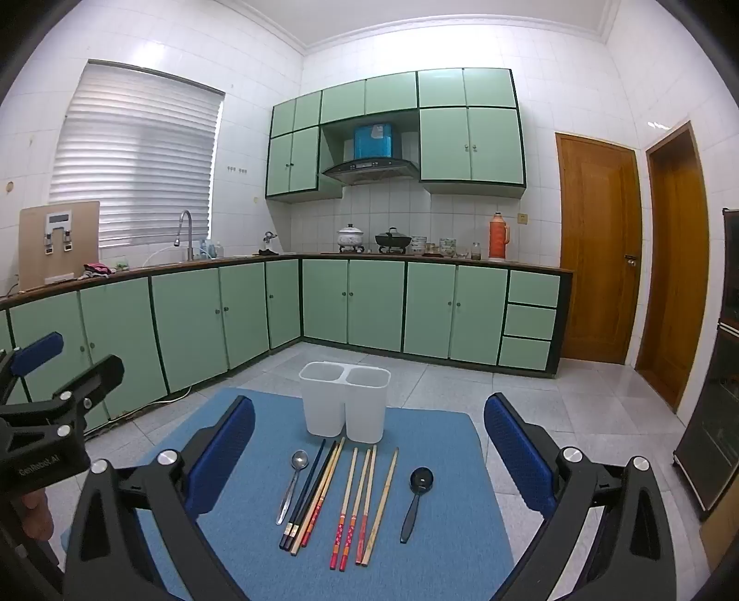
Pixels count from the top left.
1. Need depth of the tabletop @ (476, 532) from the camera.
Around 0.267 metres.
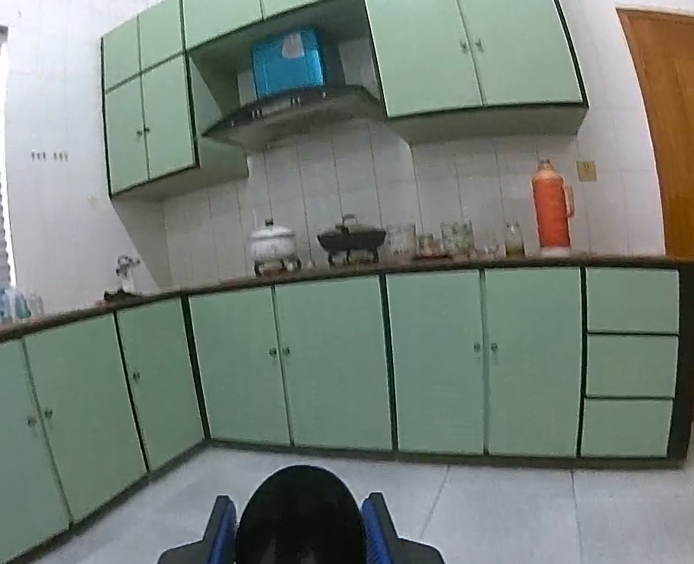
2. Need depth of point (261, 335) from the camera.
Around 1.944 metres.
